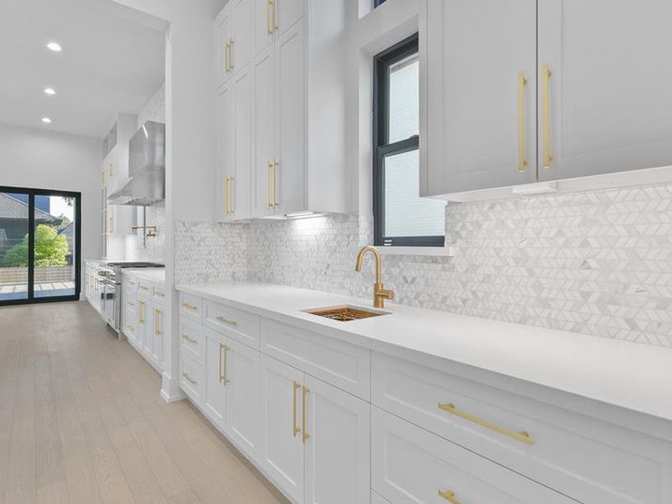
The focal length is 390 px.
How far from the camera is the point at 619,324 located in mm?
1344

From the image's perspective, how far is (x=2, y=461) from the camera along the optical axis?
2026 mm

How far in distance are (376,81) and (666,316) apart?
173 centimetres

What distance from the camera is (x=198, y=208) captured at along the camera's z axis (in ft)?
9.90

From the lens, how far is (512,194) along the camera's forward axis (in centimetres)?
153

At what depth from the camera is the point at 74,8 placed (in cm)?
338

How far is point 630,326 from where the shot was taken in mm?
1322

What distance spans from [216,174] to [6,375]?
8.58 feet

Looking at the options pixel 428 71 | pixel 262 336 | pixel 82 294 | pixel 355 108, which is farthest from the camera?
pixel 82 294

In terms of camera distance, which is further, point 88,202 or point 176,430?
point 88,202

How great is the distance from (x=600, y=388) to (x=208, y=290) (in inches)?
85.0

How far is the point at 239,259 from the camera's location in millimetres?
3251

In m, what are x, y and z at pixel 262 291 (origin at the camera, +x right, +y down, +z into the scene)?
(-0.49, 0.26, 2.54)

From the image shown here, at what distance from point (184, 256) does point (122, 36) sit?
274 cm

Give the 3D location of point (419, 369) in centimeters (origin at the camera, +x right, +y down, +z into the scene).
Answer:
(24, 35, 120)

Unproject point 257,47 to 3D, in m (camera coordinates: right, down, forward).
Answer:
(-0.52, -1.34, 2.50)

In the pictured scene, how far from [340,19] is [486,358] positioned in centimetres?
205

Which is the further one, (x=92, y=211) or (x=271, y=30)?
(x=92, y=211)

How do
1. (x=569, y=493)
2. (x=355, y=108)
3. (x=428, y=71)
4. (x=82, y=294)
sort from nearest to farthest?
(x=569, y=493)
(x=428, y=71)
(x=355, y=108)
(x=82, y=294)

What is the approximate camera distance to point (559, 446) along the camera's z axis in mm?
920

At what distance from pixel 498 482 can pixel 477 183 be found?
89cm

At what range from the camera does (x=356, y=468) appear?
4.61ft

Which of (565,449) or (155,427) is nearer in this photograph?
(565,449)
